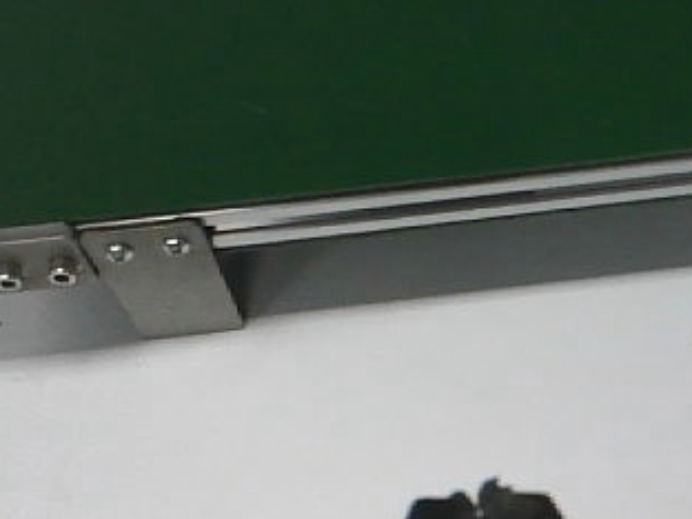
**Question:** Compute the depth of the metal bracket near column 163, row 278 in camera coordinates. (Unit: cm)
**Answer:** 33.7 cm

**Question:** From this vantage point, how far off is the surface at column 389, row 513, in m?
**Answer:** 0.340 m

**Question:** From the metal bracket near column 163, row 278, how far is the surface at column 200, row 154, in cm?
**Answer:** 4.0 cm

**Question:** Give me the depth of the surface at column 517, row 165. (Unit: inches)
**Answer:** 12.3 in

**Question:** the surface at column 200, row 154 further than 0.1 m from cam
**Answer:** yes

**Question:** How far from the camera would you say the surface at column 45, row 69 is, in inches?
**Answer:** 13.6 in

